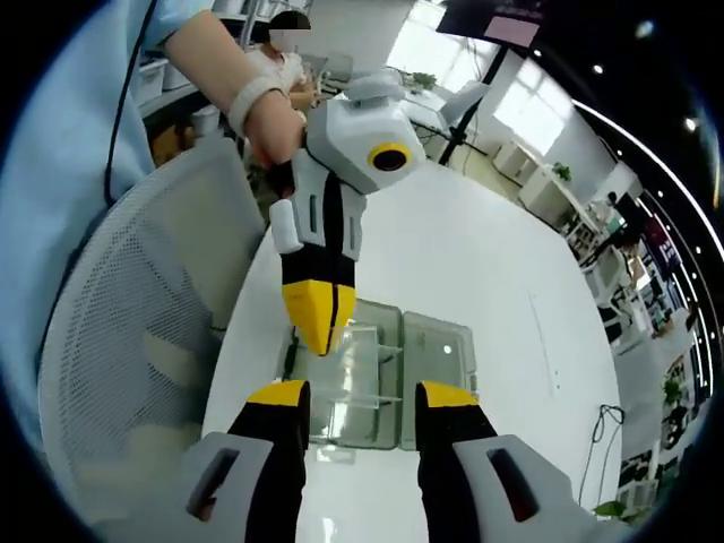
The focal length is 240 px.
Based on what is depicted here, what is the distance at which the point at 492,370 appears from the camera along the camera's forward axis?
319 mm

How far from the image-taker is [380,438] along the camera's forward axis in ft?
0.653

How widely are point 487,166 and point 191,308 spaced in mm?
4691

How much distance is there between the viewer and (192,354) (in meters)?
0.236

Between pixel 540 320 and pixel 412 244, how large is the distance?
35.3cm

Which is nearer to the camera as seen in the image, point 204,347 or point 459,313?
point 204,347

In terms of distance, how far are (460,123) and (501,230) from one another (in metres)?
0.509

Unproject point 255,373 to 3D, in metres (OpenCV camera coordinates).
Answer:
(-0.117, 0.105, 0.227)

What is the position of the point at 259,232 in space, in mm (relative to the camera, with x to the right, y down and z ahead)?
(-155, -67, 332)

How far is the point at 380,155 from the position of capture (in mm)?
141

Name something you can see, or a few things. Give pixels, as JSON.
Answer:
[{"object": "divider", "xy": [368, 363]}, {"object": "mesh chair", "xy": [136, 339]}]

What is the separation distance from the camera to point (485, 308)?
393 millimetres

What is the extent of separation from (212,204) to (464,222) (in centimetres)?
53.2

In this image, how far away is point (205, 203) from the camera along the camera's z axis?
23.2 cm

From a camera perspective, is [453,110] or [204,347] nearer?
[204,347]

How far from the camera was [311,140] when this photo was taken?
133 mm

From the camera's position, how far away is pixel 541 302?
0.474m

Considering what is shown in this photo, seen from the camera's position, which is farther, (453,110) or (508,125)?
(508,125)
